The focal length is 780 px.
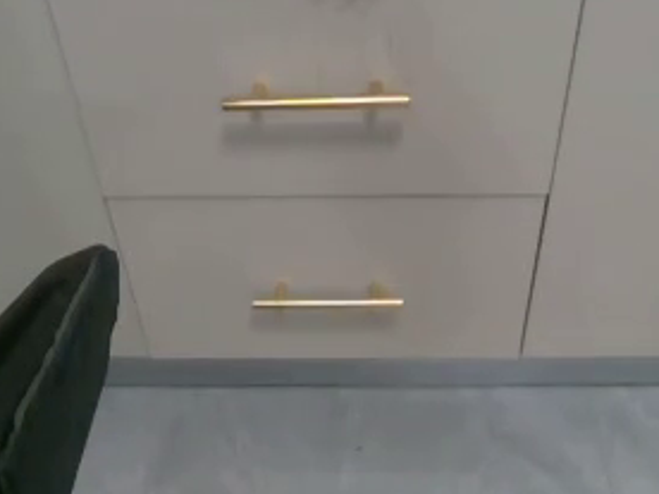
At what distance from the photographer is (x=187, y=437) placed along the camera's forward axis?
94.1 cm

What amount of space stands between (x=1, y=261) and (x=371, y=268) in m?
0.381

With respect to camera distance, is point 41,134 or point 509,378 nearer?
point 41,134

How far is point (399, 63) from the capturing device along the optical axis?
0.639 meters

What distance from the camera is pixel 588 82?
2.118 ft

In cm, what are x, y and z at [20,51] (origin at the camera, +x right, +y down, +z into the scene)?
(-24.7, -15.6, 64.4)

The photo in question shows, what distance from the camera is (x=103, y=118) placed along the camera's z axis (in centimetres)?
68.2

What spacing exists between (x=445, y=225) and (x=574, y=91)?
0.174 metres

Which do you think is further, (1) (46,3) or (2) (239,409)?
(2) (239,409)

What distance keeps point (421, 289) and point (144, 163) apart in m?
0.303

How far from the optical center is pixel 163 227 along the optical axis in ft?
2.516

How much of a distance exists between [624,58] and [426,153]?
18.1 cm

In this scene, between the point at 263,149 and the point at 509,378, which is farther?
the point at 509,378

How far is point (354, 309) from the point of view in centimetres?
80.6

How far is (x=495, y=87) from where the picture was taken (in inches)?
25.59

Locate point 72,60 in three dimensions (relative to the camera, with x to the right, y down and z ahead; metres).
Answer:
(-0.206, -0.149, 0.646)

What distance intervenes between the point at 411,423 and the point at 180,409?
0.952ft

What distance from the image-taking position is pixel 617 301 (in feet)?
2.692

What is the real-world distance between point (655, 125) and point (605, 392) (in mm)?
396

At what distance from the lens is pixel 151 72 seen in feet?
2.134

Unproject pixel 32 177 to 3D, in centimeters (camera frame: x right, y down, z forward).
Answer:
(-27.2, -6.3, 73.2)
